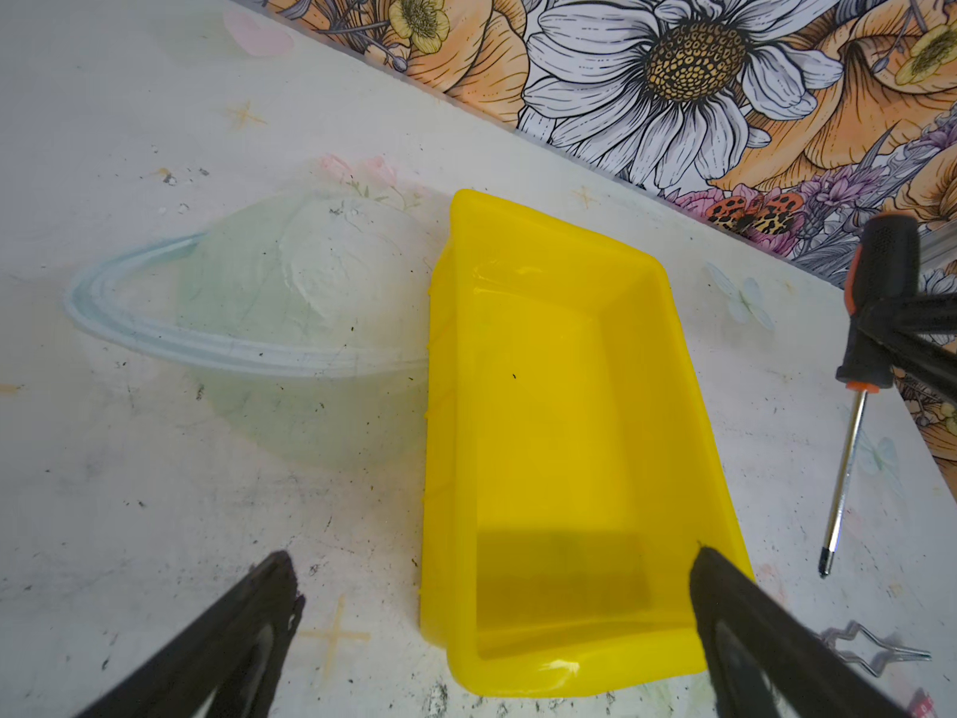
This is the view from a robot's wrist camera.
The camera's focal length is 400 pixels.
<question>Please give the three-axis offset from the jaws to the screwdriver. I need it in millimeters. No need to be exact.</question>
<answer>220 right, 27 up, 156 forward</answer>
